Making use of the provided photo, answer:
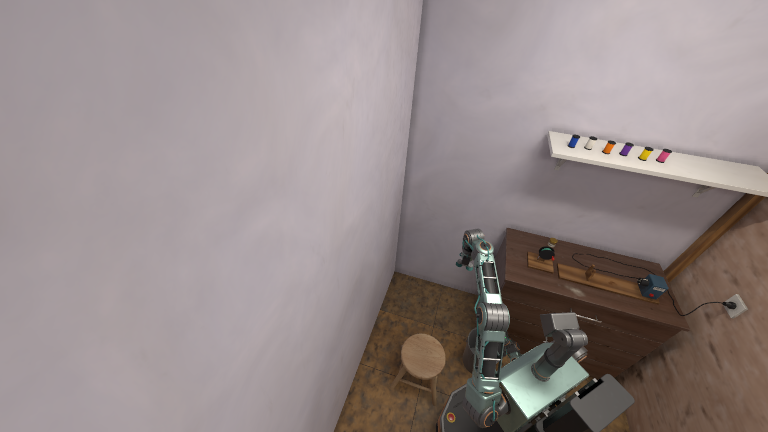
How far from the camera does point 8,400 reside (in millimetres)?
280

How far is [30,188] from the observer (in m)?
0.260

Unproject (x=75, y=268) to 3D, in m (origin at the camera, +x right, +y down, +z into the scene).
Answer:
(-0.313, 0.053, 0.307)

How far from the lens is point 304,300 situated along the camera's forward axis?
35.25 inches

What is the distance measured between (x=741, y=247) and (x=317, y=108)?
206.1 cm

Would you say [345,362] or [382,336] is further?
[382,336]

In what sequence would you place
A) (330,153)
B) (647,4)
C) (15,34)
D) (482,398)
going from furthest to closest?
(647,4), (482,398), (330,153), (15,34)

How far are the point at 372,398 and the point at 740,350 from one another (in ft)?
6.077

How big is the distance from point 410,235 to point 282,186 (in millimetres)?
1783

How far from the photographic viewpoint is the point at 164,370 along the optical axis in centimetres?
45.0

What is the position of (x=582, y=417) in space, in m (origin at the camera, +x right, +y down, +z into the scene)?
(0.586, 0.595, 0.891)

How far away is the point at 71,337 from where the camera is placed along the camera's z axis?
1.045ft

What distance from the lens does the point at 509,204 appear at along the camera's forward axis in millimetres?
1905

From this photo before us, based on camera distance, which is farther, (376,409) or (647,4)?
(376,409)

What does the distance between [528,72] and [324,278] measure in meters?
1.318

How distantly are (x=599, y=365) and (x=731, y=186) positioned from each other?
4.188 ft

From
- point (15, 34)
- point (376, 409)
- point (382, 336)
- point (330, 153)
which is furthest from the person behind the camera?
point (382, 336)

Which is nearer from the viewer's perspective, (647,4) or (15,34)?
(15,34)

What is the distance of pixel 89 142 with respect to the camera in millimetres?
293

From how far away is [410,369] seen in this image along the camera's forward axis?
70.52 inches

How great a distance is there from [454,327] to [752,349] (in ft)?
4.884

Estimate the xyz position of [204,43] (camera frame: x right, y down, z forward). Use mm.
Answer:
(-228, -220, 384)

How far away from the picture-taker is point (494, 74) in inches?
58.11
